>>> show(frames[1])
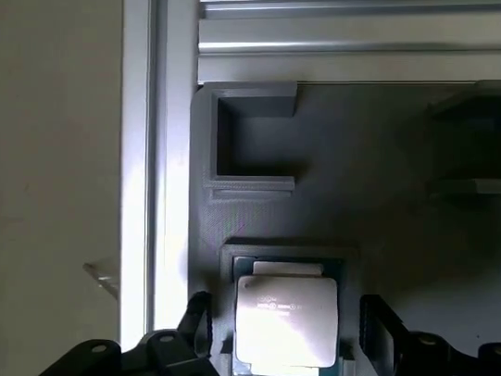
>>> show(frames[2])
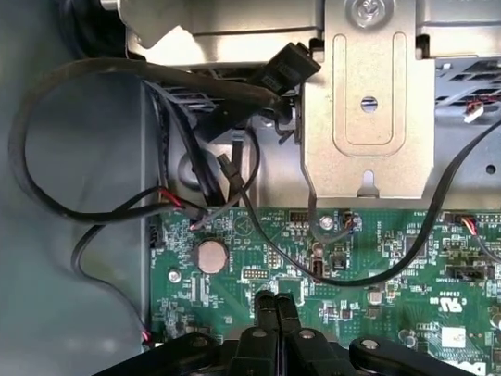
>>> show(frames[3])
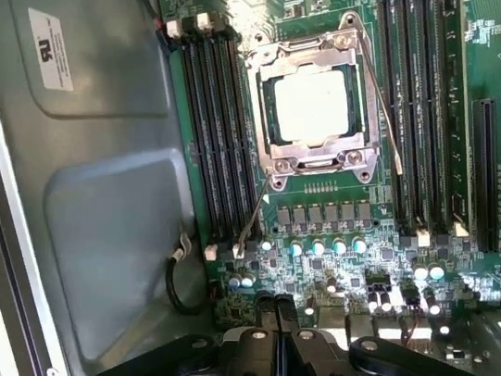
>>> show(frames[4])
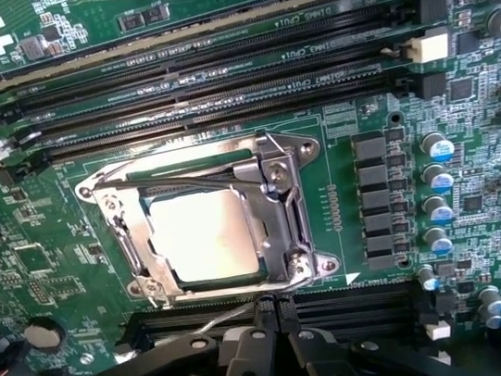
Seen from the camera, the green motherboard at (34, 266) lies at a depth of 180 mm.
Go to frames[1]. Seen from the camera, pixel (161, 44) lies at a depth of 173 mm.
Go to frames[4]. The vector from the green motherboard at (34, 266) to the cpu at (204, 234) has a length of 97 mm.
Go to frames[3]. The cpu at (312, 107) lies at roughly 226 mm from the camera.
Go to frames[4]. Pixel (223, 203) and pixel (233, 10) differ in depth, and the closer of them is pixel (233, 10).
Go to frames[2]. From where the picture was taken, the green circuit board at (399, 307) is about 218 mm away.
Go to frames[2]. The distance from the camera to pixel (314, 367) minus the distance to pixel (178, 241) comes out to -147 mm.
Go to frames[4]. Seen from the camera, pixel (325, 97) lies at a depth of 125 mm.
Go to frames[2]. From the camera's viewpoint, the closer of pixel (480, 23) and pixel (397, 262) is pixel (480, 23).
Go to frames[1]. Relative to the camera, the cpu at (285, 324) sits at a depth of 145 mm.
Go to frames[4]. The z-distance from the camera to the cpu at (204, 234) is 151 mm.
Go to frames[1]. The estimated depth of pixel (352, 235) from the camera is 158 mm.
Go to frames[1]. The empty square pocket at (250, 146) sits 161 mm from the camera.
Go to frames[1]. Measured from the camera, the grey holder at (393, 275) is 157 mm away.
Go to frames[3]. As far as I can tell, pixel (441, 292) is 237 mm from the camera.
